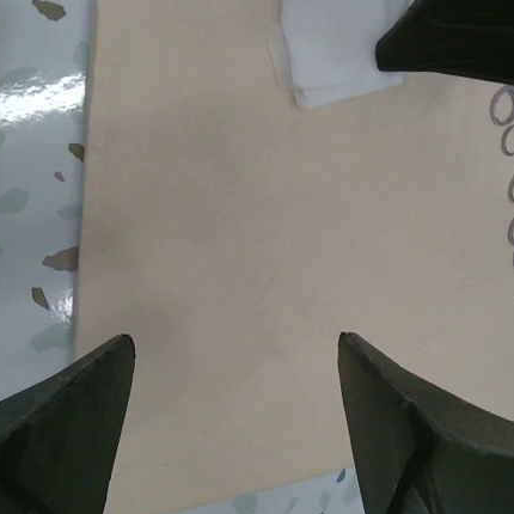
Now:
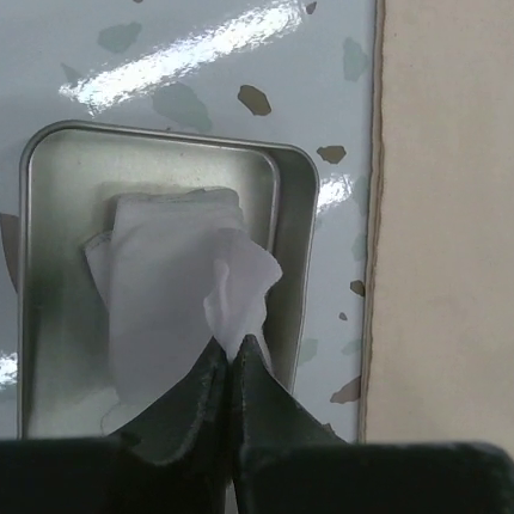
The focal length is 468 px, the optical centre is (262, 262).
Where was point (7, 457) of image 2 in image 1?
on the gripper
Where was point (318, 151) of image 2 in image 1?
[34, 1]
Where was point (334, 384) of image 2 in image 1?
[47, 246]
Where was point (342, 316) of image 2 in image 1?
[58, 175]
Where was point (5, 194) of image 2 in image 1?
out of view
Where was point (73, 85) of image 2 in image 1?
out of view
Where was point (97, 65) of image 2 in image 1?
out of view
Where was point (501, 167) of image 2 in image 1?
[238, 76]
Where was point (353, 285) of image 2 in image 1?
[71, 147]
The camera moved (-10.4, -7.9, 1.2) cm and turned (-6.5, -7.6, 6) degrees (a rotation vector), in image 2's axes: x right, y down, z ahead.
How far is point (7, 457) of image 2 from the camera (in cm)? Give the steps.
In image 1: it moves with the camera, so can't triangulate
Estimated depth ≈ 3.3 cm
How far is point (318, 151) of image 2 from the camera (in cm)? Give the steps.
In image 1: (34, 1)
Lens distortion: small
Without the rotation = (34, 1) rotated by (6.5, 7.6, -6) degrees = (66, -32)
Parallax in x = 66 − 318 = -252 px
Pixels from centre = 66 − 262 = -196 px
Depth = (focal length × move right − pixels from centre × move ahead) / parallax = (468 × (-10.4) − (-196) × 1.2) / (-252) = (-4867.2 − (-235.2)) / (-252) = -4632 / (-252) = 18.4 cm
